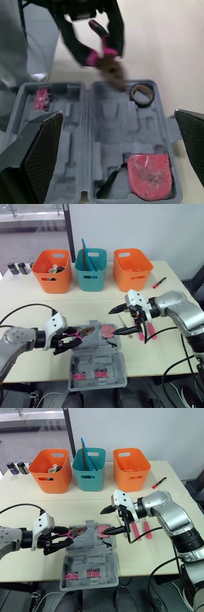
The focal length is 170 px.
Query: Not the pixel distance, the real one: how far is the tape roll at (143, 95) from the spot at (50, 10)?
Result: 19.6 cm.
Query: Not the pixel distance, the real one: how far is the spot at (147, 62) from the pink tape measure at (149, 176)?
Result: 23.0 cm.
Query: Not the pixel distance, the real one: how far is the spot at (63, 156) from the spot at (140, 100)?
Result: 15.8 cm.
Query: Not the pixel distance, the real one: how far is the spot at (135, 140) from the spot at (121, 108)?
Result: 6.1 cm.
